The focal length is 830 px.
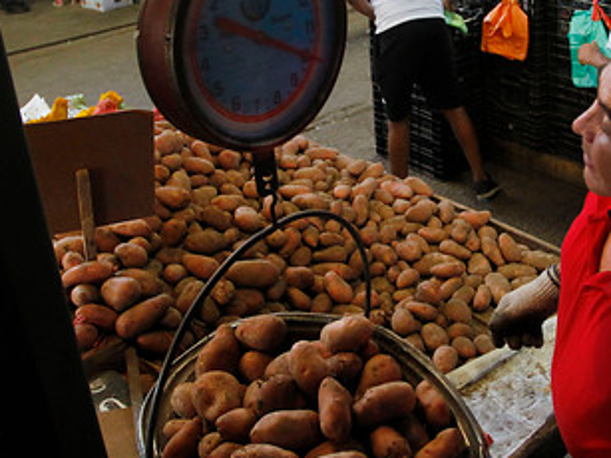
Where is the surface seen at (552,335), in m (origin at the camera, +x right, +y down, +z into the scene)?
(0.76, 0.33, 2.52)

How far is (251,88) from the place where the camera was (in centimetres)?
153

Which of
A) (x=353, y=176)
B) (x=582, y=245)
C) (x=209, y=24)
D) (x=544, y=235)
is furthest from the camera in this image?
(x=544, y=235)

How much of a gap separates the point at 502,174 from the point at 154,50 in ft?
13.8

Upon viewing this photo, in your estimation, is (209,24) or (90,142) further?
(90,142)

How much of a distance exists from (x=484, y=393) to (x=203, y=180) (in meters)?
1.54

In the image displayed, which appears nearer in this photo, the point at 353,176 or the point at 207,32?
the point at 207,32

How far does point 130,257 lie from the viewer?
2.81m

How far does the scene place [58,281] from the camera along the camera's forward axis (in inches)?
47.4

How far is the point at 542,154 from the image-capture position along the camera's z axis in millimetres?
5180

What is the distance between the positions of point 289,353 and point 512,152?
3957 millimetres

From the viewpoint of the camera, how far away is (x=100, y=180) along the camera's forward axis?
266cm

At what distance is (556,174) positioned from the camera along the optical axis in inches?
203

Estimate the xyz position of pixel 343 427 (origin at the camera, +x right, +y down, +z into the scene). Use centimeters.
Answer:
(7, 37, 158)

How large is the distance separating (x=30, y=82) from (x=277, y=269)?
5830mm

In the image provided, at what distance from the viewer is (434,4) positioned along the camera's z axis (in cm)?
450

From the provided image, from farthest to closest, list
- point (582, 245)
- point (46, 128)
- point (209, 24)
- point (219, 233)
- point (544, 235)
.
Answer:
point (544, 235) → point (219, 233) → point (46, 128) → point (582, 245) → point (209, 24)

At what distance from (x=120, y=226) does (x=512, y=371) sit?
142 cm

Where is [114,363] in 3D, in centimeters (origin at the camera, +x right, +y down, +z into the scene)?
(-56, 40, 260)

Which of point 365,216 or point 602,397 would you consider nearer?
point 602,397

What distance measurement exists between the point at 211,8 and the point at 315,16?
9.3 inches

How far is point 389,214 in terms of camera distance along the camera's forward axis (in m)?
3.40

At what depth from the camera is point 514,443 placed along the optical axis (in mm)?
2173
